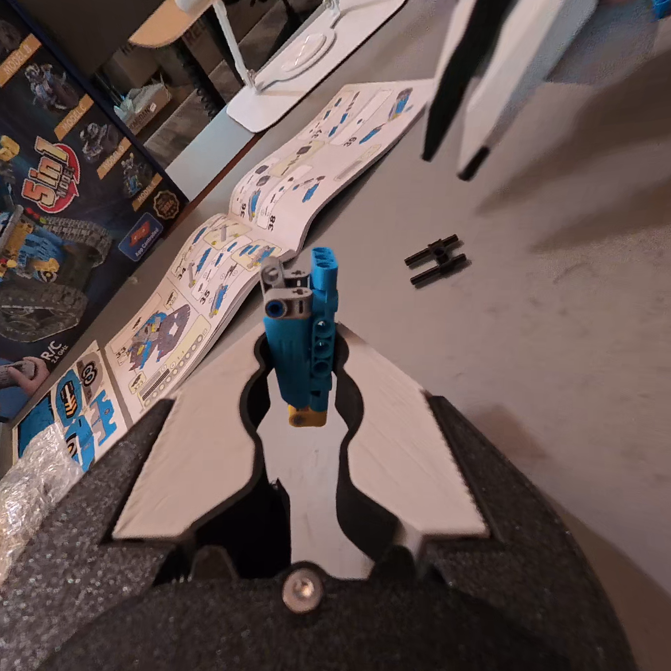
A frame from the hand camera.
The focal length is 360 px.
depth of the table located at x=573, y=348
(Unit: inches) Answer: About 6.4 inches from the camera.
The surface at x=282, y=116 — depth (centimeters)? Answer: It's about 42.5 centimeters away.
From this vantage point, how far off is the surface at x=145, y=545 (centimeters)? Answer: Around 5.6 centimeters.
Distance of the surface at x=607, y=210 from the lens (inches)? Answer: The surface at x=607, y=210 sits about 7.4 inches away.
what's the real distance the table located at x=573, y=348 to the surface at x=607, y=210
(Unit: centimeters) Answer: About 7.7 centimeters.
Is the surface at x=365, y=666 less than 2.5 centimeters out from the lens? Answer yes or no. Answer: no
